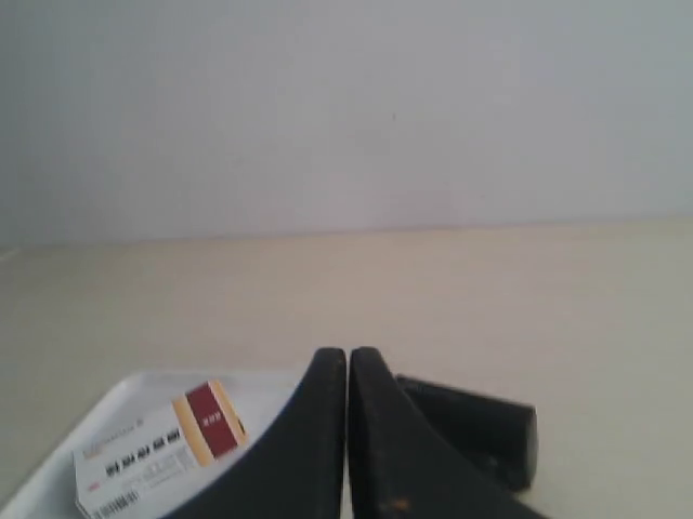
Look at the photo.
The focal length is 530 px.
Where along the depth axis is the medicine box, counting from the camera? Report lengths in cm.
39.8 cm
Determine whether point (378,68) is located at a distance greater than 30 cm from the camera. Answer yes or no.
yes
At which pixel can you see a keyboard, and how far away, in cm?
not in the image
What's the depth to point (339,68)? Report lengths in cm.
63.3 cm
Give the pixel coordinates of the tray.
(65,466)
